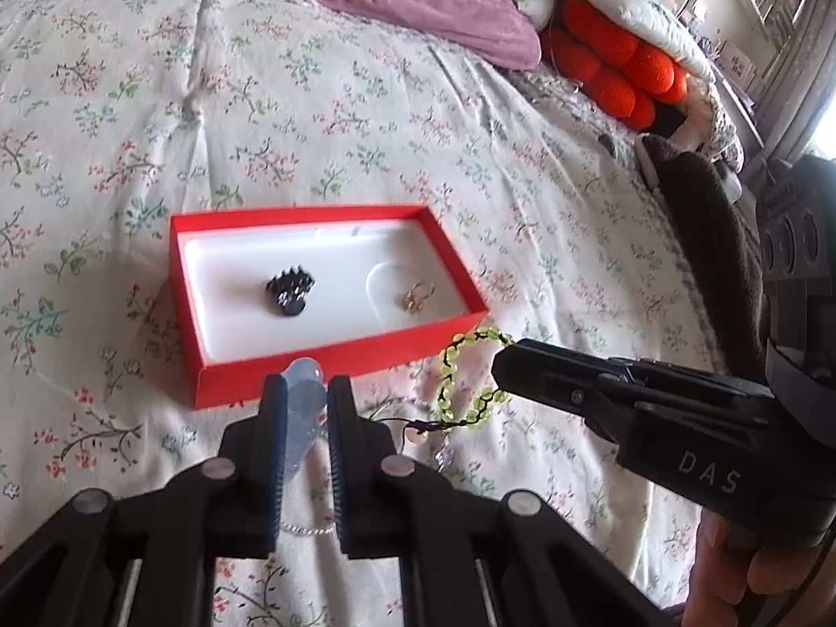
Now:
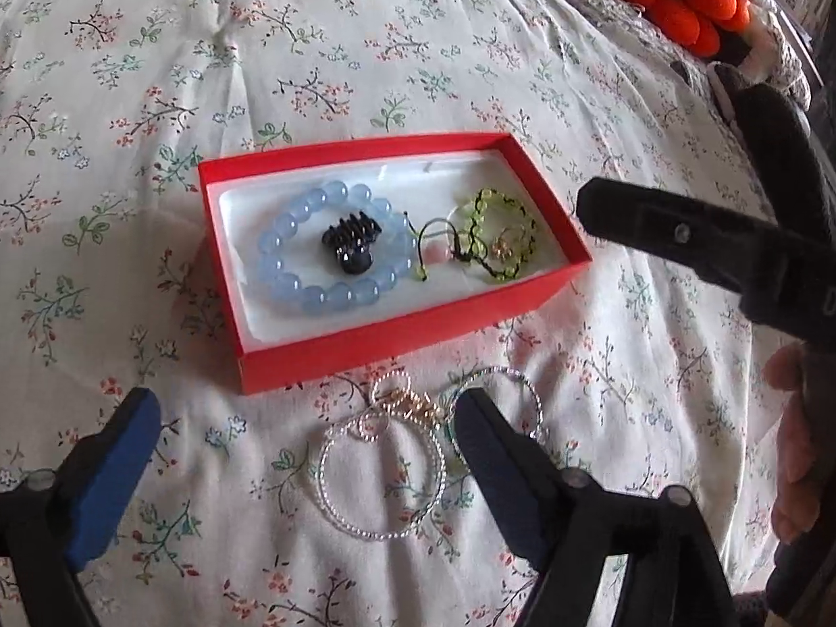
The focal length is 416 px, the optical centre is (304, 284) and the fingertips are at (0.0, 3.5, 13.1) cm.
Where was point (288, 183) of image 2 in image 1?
[240, 239]
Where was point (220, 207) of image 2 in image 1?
[185, 253]
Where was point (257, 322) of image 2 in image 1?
[212, 347]
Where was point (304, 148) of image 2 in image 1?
[254, 211]
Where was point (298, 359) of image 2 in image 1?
[243, 377]
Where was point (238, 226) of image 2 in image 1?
[199, 271]
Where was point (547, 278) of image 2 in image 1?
[451, 323]
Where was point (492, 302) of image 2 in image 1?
[401, 340]
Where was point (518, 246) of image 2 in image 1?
[428, 300]
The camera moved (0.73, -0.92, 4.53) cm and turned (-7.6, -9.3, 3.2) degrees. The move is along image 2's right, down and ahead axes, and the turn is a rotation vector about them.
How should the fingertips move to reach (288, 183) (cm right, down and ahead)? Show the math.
Same point in image 1: (240, 239)
Lens distortion: too large to triangulate
Estimated depth ~ 19.0 cm
Right of the camera = (x - centre x) * depth / focal length = (288 - 304) * 19.0 / 416 = -0.7 cm
Down from the camera = (y - centre y) * depth / focal length = (183 - 284) * 19.0 / 416 = -4.6 cm
From the fingertips = (right, down, depth) - fingertips = (-0.7, -4.6, 19.0) - (0.0, 3.5, 13.1) = (-0.7, -8.1, 5.9) cm
Would the fingertips close on that exact spot? no
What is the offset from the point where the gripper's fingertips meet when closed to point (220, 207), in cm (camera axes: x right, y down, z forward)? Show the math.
Same point in image 1: (185, 253)
Lens distortion: small
Without the rotation = (185, 253) rotated by (7.6, 9.3, -3.2) degrees = (251, 203)
Shift in x = 251 - 220 = 31 px
Pixels from centre = 251 - 304 = -53 px
Depth = (focal length * move right - pixels from centre * move ahead) / shift = (416 * 0.73 - (-53) * 4.53) / 31 = (303.68 - (-240.09)) / 31 = 543.77 / 31 = 17.5 cm
Right of the camera = (x - centre x) * depth / focal length = (220 - 304) * 17.5 / 416 = -3.5 cm
Down from the camera = (y - centre y) * depth / focal length = (207 - 284) * 17.5 / 416 = -3.2 cm
From the fingertips = (right, down, depth) - fingertips = (-3.5, -3.2, 17.5) - (0.0, 3.5, 13.1) = (-3.5, -6.7, 4.4) cm
Would the fingertips close on that exact spot? no
